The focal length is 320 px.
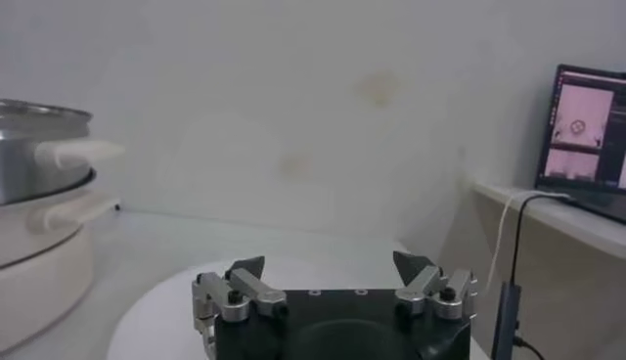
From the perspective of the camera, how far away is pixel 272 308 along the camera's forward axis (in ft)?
0.477

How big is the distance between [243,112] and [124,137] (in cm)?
26.1

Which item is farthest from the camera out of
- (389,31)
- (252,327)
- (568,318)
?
(568,318)

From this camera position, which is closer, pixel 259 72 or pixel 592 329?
pixel 259 72

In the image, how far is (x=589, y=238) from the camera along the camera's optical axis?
16.28 inches

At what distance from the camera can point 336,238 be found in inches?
27.61

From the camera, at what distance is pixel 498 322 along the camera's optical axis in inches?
19.33

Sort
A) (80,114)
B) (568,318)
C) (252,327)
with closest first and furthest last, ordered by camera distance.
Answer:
(252,327)
(80,114)
(568,318)

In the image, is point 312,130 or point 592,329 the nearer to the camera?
point 312,130

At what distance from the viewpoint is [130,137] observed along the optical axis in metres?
0.678

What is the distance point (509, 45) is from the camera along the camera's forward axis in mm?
663

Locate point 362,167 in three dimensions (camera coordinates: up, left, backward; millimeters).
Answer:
(39, -102, -699)

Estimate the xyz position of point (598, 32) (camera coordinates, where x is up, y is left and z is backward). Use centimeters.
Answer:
(32.1, -59.4, -67.1)

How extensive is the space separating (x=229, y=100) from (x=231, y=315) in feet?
1.921

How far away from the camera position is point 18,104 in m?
0.436

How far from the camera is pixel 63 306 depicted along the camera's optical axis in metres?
0.351

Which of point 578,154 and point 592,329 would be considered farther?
point 592,329

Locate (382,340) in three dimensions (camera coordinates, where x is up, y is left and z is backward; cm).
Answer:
(-6.3, -2.7, -13.0)

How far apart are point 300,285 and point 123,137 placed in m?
0.505

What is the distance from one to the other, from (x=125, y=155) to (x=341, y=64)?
1.610 ft

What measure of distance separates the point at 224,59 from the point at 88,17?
0.286 meters

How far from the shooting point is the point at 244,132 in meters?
0.674

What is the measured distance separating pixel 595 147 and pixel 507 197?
0.262m
